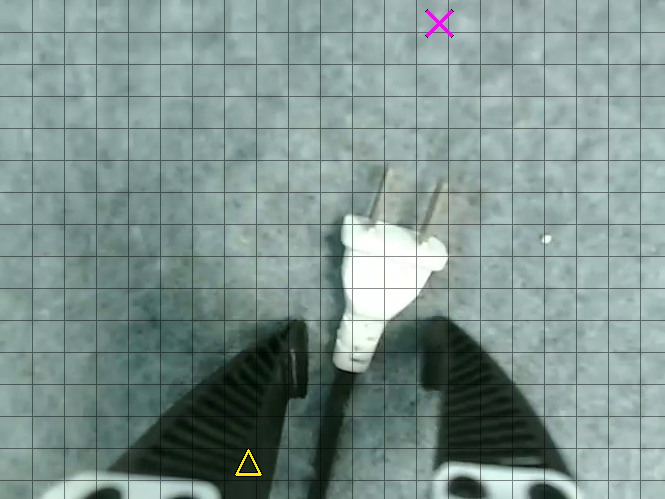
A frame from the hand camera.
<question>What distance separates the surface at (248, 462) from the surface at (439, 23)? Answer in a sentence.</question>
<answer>As the crow flies, the surface at (248, 462) to the surface at (439, 23) is 10 cm.</answer>
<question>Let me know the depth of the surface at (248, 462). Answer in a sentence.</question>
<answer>The distance between the camera and the surface at (248, 462) comes out to 9 cm.</answer>
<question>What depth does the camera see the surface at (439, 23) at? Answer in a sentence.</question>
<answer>The distance between the camera and the surface at (439, 23) comes out to 11 cm.</answer>
